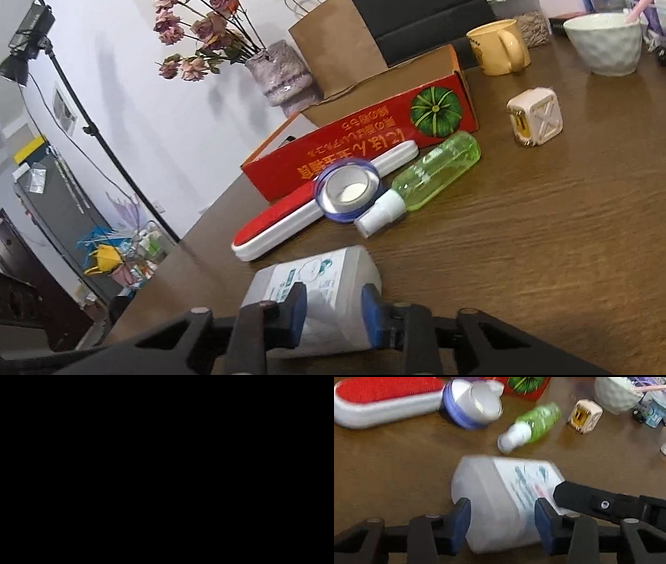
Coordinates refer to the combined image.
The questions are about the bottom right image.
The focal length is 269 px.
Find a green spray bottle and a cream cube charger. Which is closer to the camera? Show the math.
Green spray bottle: pixel (530, 426), depth ≈ 28.9 cm
Cream cube charger: pixel (584, 416), depth ≈ 39.1 cm
Depths: 28.9 < 39.1
Answer: green spray bottle
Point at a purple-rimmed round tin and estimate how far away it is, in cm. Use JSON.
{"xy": [469, 404], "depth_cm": 27.3}
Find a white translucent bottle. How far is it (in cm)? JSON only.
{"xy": [505, 499], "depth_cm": 15.6}
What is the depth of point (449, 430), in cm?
27.6
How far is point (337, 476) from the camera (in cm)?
17.4
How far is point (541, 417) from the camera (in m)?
0.311
